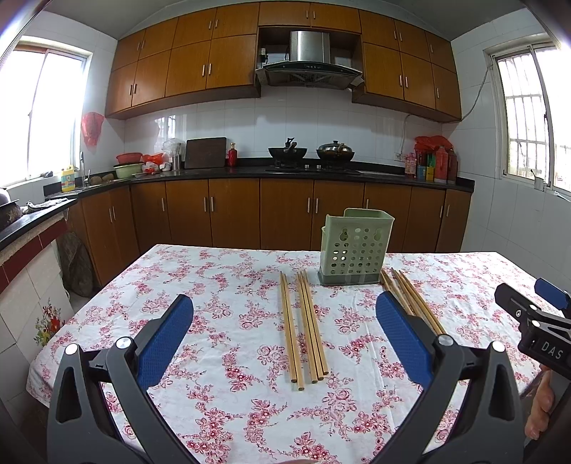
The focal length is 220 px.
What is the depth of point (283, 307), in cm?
34.3
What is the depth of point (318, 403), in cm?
18.0
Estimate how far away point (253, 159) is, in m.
1.948
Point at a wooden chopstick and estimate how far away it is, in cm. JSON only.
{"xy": [290, 329], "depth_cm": 28.9}
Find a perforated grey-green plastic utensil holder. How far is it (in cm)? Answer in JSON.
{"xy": [355, 239], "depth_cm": 38.1}
